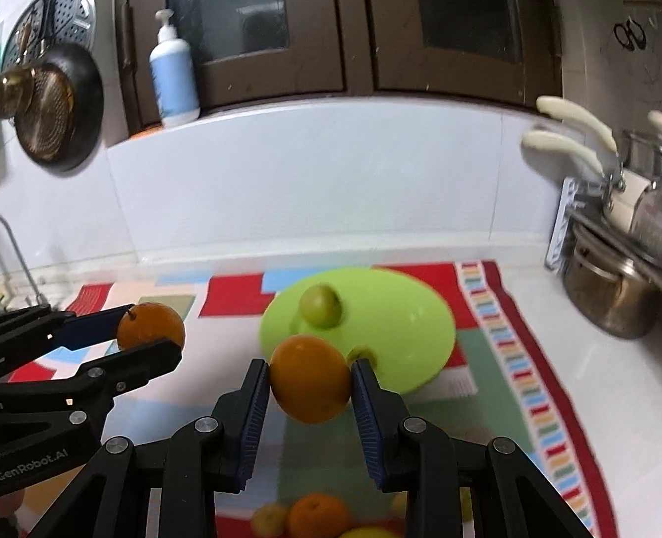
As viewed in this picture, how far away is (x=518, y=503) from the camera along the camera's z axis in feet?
0.140

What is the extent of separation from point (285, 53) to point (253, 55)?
0.159 feet

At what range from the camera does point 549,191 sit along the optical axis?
1.325ft

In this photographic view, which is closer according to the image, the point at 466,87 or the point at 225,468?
the point at 225,468

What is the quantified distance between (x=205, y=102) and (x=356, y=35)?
0.251 m

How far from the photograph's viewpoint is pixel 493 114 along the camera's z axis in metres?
0.350

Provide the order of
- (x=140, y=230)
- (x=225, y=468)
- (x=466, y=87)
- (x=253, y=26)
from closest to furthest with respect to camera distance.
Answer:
(x=225, y=468), (x=253, y=26), (x=466, y=87), (x=140, y=230)

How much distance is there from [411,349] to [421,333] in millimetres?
26

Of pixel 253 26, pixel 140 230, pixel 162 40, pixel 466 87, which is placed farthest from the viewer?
pixel 140 230

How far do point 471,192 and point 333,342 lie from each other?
0.970 ft

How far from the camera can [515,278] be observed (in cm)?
43.1

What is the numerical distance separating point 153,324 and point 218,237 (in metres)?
0.331

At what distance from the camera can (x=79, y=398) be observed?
0.077 m

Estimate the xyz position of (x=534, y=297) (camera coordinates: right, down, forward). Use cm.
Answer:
(30.7, 3.8, 38.7)

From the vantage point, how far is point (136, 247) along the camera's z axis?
0.447 metres

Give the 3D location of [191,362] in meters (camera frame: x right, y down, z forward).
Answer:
(-0.162, 0.108, 0.318)

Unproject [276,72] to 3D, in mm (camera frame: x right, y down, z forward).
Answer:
(-75, -293, 381)

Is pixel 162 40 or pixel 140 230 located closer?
pixel 162 40

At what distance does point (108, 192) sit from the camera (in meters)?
0.393

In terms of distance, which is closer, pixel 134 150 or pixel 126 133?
pixel 134 150

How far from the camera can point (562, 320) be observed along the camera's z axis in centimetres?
33.8

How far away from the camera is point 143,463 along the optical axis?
0.055m

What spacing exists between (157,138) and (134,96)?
0.132m
